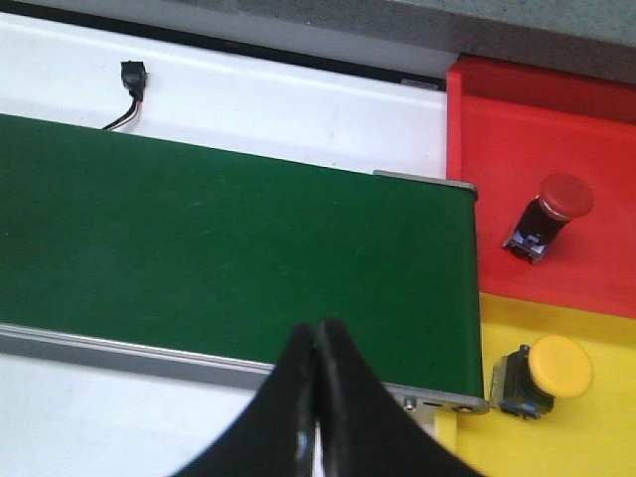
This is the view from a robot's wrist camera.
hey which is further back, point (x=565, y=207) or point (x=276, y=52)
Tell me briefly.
It would be point (x=276, y=52).

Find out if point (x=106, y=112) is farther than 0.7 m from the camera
nope

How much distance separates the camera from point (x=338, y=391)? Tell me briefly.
About 0.082 m from the camera.

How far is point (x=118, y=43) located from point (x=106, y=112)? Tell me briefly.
I get 0.099 m.

